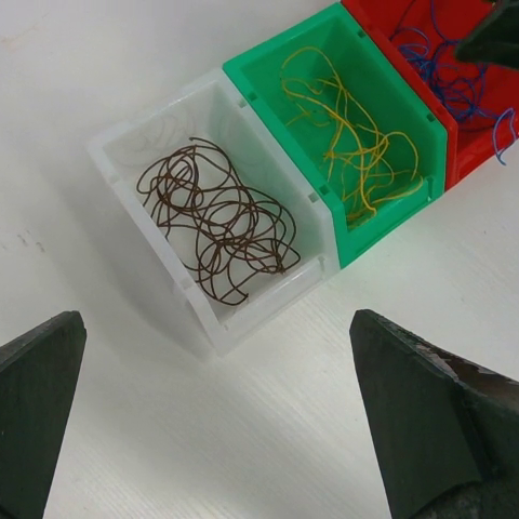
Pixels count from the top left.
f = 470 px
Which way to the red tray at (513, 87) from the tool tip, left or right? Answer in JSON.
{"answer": "right"}

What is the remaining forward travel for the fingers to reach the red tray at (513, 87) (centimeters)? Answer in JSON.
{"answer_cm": 30.1}

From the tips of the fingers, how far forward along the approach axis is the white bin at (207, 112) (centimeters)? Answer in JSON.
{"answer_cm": 25.5}

